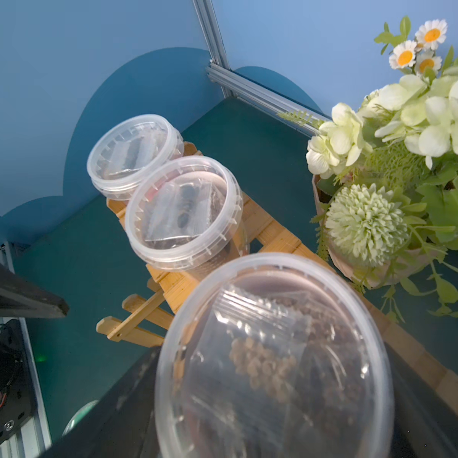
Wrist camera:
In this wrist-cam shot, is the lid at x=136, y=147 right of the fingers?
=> No
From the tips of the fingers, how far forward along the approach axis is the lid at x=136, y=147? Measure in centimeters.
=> 12.9 centimeters
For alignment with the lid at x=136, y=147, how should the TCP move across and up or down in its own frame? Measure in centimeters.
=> Left 9.4 centimeters and up 4.5 centimeters
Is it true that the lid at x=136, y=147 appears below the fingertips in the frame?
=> No
